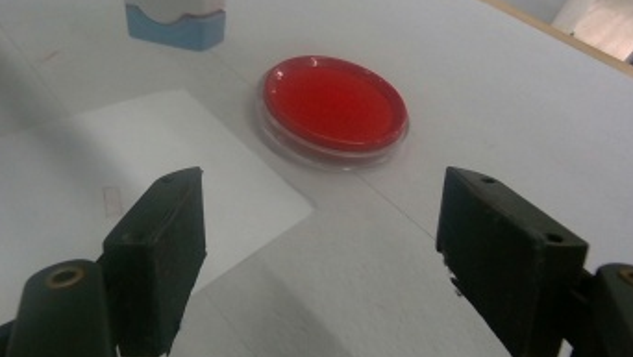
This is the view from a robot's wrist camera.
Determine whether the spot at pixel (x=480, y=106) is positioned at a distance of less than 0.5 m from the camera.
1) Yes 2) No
1) Yes
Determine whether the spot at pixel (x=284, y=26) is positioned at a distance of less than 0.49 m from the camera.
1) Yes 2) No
1) Yes
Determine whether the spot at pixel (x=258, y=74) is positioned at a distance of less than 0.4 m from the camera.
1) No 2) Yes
2) Yes
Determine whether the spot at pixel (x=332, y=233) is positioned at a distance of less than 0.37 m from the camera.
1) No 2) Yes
2) Yes
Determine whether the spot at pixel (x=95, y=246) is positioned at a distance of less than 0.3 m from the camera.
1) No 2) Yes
2) Yes
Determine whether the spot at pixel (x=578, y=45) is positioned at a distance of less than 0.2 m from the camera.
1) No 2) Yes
1) No
